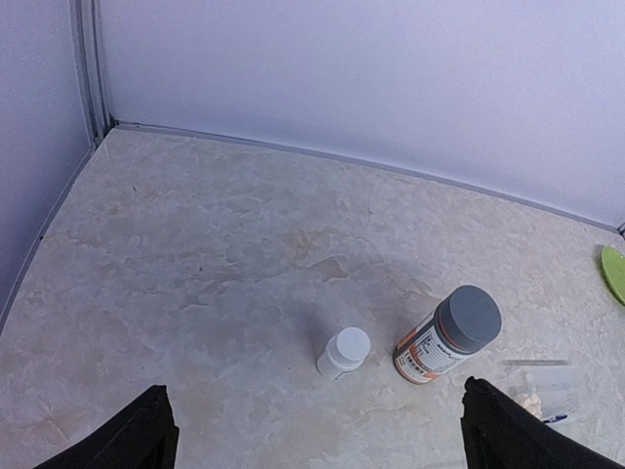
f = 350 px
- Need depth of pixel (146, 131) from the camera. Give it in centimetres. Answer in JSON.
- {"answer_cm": 46.9}
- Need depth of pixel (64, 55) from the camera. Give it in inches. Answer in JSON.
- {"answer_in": 12.9}
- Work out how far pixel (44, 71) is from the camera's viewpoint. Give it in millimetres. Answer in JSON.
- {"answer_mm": 296}
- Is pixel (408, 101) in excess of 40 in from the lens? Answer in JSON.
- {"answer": false}
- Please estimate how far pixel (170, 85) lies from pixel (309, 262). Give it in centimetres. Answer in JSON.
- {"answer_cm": 31.9}
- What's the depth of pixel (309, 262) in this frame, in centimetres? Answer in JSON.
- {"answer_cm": 37.3}
